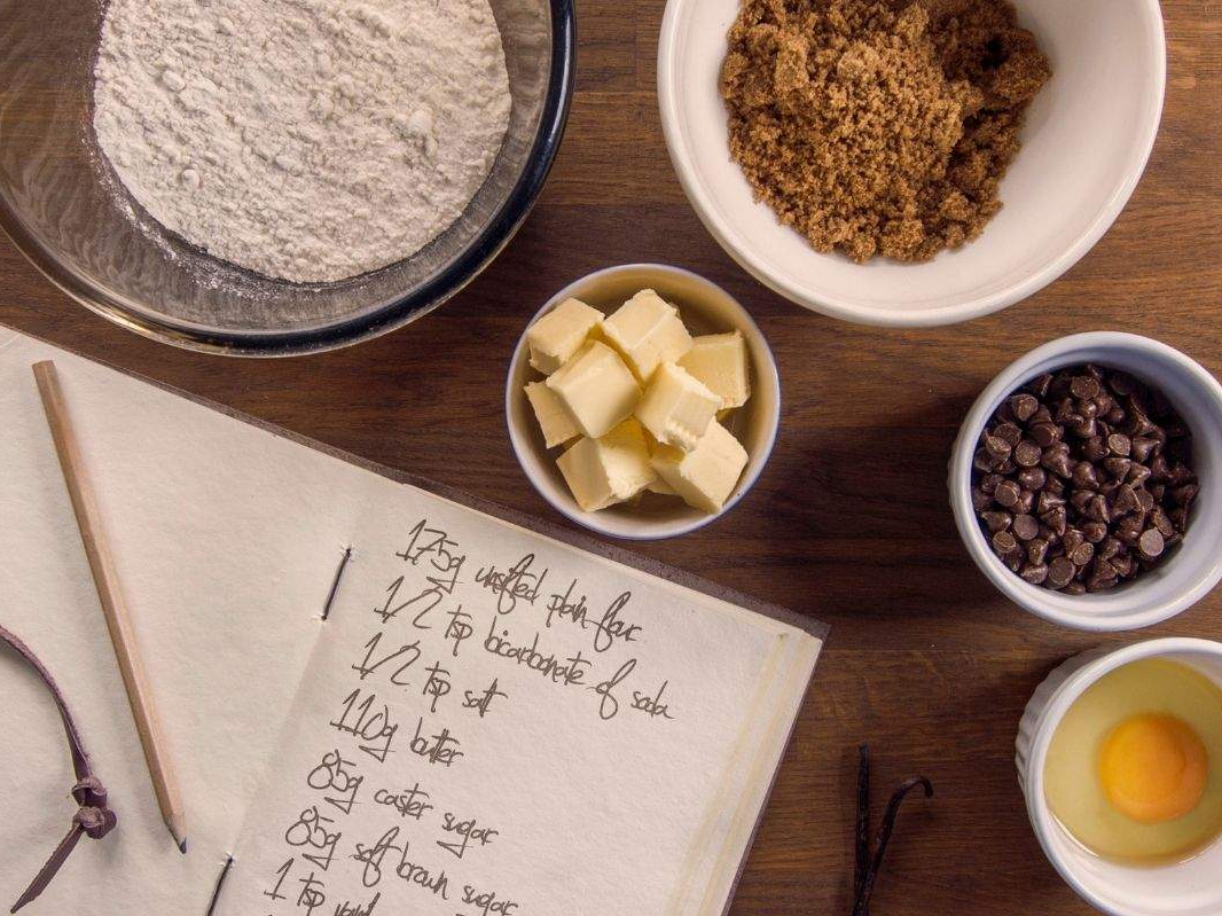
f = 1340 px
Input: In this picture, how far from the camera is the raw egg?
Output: 0.428 m.
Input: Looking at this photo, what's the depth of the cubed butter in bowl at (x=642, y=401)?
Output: 0.383 m.
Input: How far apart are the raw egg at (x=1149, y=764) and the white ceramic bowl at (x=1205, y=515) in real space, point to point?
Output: 0.086 m.
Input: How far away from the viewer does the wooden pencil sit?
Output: 0.446 m.
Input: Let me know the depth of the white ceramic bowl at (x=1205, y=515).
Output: 0.398 m.
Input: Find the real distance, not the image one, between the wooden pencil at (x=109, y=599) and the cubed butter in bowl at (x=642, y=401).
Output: 0.194 m.
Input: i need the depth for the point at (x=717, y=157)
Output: 0.382 m.
